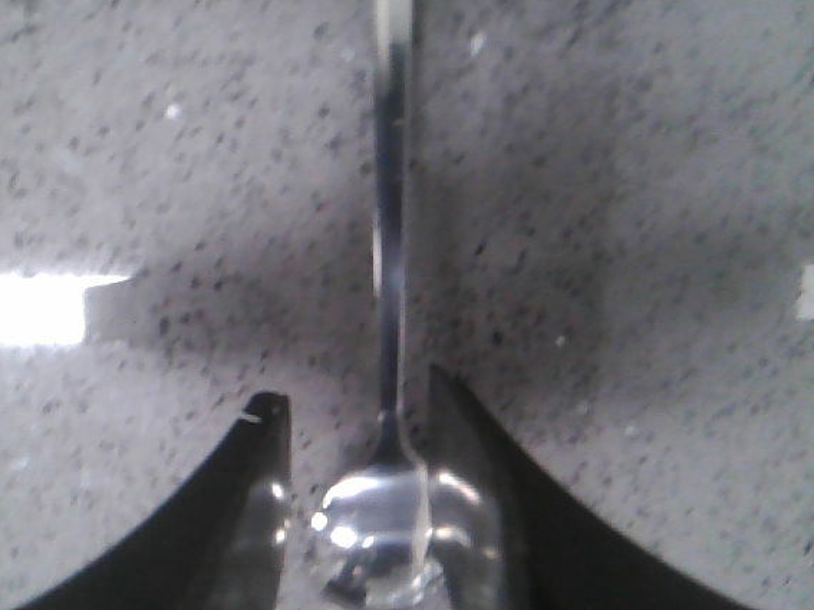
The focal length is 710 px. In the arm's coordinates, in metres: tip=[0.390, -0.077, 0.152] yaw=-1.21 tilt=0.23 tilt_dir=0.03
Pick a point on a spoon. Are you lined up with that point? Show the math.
Spoon: pixel (372, 523)
Where the gripper would land: (352, 367)
Offset right in the image ≈ 0.004 m
Offset up in the image ≈ -0.037 m
Image right, in the arm's axes = (cos(yaw), sin(yaw)) = (cos(-1.21), sin(-1.21)) = (0.353, -0.936)
Image up, in the arm's axes = (-sin(yaw), cos(yaw)) = (0.936, 0.353)
Move = offset right × image right + offset up × image up = 0.004 × (0.353, -0.936) + (-0.037) × (0.936, 0.353) = (-0.033, -0.017) m
Target = tip + move = (0.390, -0.077) + (-0.033, -0.017) = (0.357, -0.094) m
Length of the move = √((-0.033)² + (-0.017)²) = 0.037 m
Lined up (within 0.02 m)? 0.037 ≥ 0.02, so no
